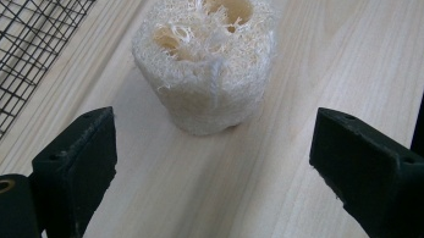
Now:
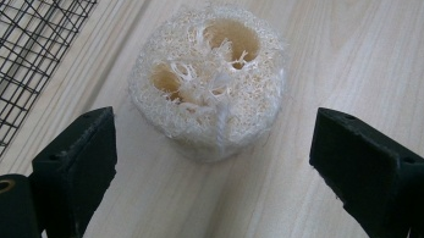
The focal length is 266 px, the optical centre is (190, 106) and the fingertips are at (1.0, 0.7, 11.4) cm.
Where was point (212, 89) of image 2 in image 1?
[208, 47]
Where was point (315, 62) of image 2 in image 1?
[310, 46]
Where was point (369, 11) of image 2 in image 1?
[362, 0]
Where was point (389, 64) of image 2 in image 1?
[380, 49]
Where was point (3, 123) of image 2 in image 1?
[1, 112]
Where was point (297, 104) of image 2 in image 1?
[291, 84]
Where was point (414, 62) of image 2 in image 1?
[404, 48]
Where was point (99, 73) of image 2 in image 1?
[95, 68]
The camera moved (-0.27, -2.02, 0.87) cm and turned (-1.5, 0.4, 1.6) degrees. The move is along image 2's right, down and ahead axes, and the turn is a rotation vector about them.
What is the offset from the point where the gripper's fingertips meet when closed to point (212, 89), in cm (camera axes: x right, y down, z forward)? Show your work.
In image 1: (208, 47)
Lens distortion: small
Corrected for the turn = (208, 47) rotated by (1.5, -0.4, -1.6) degrees = (204, 39)
Parallax in y = 39 − 89 = -50 px
Pixels from centre = 39 − 106 = -67 px
Depth = (focal length × move down − pixels from centre × move ahead) / parallax = (266 × (-2.02) − (-67) × 0.87) / (-50) = (-537.32 − (-58.29)) / (-50) = -479.03 / (-50) = 9.6 cm
Right of the camera = (x − centre x) × depth / focal length = (212 − 190) × 9.6 / 266 = 0.8 cm
Down from the camera = (y − centre y) × depth / focal length = (89 − 106) × 9.6 / 266 = -0.6 cm
Offset = (right, down, depth) − fingertips = (0.8, -0.6, 9.6) − (1.0, 0.7, 11.4) = (-0.2, -1.3, -1.8) cm
Between the fingers? no
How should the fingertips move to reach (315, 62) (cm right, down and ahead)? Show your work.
In image 1: (310, 46)
Lens distortion: small
Corrected for the turn = (310, 46) rotated by (1.5, -0.4, -1.6) degrees = (307, 36)
Parallax in y = 36 − 62 = -26 px
Pixels from centre = 36 − 106 = -70 px
Depth = (focal length × move down − pixels from centre × move ahead) / parallax = (266 × (-2.02) − (-70) × 0.87) / (-26) = (-537.32 − (-60.9)) / (-26) = -476.42 / (-26) = 18.3 cm
Right of the camera = (x − centre x) × depth / focal length = (315 − 190) × 18.3 / 266 = 8.6 cm
Down from the camera = (y − centre y) × depth / focal length = (62 − 106) × 18.3 / 266 = -3.0 cm
Offset = (right, down, depth) − fingertips = (8.6, -3.0, 18.3) − (1.0, 0.7, 11.4) = (7.6, -3.7, 6.9) cm
Between the fingers? no
